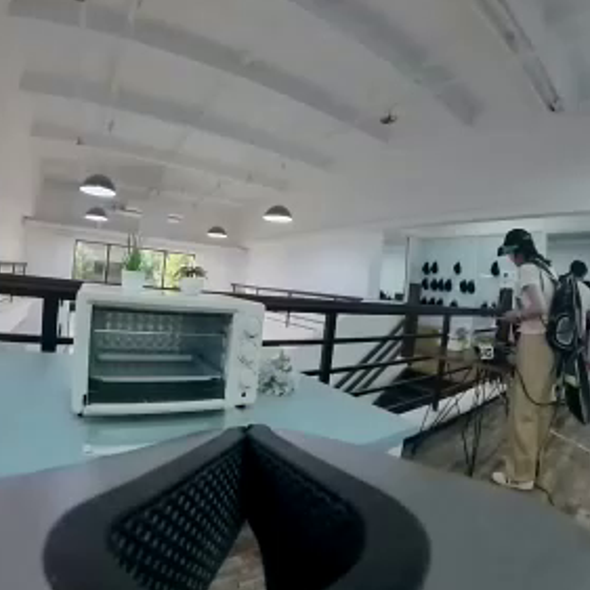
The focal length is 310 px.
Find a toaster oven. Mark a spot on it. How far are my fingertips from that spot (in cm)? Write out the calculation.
Where the fingertips would meet: at (233, 420), depth ~ 10.7 cm
Toaster oven: at (162, 349), depth ~ 88.2 cm
Ahead = object depth - fingertip depth = 88.2 - 10.7 = 77.5 cm
Right of the fingertips ~ -25.6 cm
Down from the fingertips ~ 17.2 cm
Total distance = sqrt(ahead**2 + right**2 + down**2) = sqrt(77.5**2 + (-25.6)**2 + 17.2**2) = 83.4 cm
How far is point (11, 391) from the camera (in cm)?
62.4
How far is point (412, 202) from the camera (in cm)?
444.7
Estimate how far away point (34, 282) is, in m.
1.03
